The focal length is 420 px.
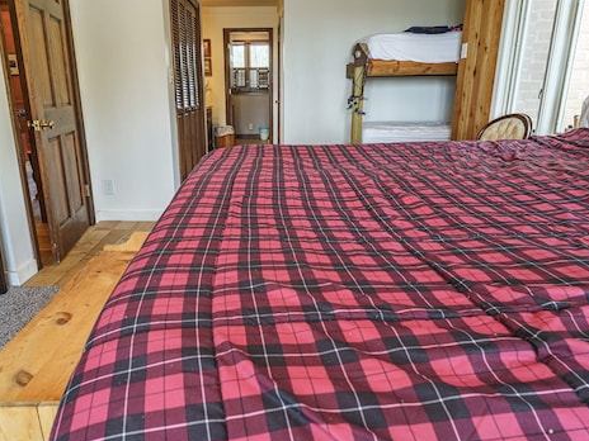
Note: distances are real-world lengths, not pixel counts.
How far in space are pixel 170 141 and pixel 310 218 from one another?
97.9 inches

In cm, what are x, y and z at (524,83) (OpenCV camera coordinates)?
(170, -103, 321)

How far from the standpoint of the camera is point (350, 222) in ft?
3.86

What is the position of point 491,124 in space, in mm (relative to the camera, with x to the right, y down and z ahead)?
(1349, -663, 2961)

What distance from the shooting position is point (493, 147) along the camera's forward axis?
2.21 metres

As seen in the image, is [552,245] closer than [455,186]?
Yes

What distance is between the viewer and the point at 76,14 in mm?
3002

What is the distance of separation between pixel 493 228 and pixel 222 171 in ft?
3.38

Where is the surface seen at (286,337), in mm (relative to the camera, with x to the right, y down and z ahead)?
(-14, 178, 639)

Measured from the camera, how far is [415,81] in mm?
5056

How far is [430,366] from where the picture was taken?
598 mm

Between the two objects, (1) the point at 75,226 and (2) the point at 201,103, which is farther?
(2) the point at 201,103

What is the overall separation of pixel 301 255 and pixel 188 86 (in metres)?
3.83

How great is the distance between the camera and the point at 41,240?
2.95 meters

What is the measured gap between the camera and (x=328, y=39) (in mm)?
4857

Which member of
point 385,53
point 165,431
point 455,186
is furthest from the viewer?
point 385,53

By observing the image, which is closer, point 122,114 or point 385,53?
point 122,114

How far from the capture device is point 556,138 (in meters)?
2.18

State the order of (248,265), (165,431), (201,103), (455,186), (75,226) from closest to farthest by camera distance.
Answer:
(165,431)
(248,265)
(455,186)
(75,226)
(201,103)

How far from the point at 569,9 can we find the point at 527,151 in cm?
132

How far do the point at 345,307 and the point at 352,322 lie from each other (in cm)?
4

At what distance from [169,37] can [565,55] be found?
9.22 feet

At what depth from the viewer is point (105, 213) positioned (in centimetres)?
346
